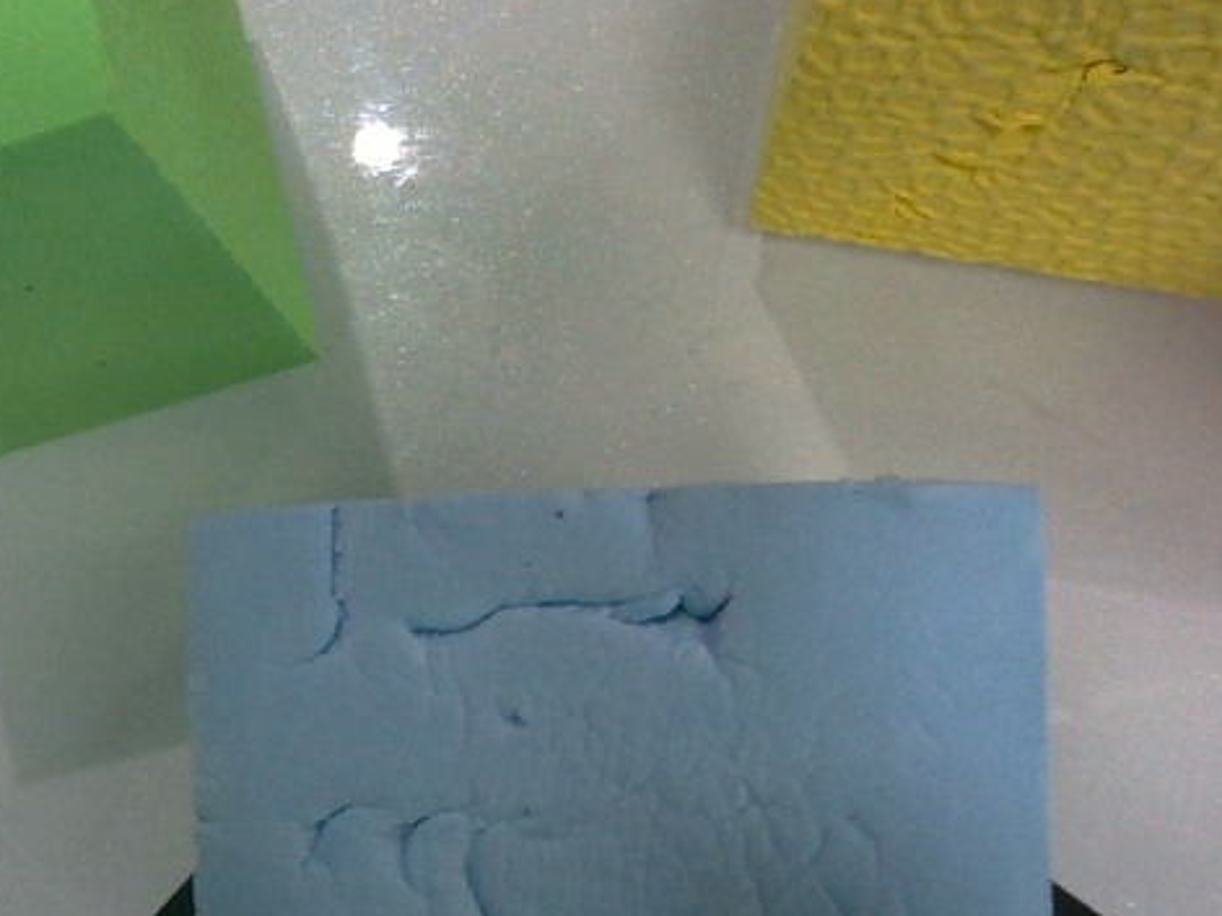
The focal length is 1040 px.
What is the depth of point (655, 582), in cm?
7.0
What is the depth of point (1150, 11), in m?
0.088
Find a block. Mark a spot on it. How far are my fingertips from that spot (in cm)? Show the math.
Where the fingertips would meet: at (542, 814), depth ≈ 10.0 cm
Block: at (623, 810), depth ≈ 6.9 cm
Forward = object depth − fingertip depth = 6.9 − 10.0 = -3.1 cm
Right of the fingertips ≈ 0.3 cm
Down from the fingertips ≈ -0.7 cm
Total distance = √(forward² + right² + down²) = √((-3.1)² + 0.3² + (-0.7)²) = 3.2 cm
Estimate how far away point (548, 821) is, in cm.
6.9
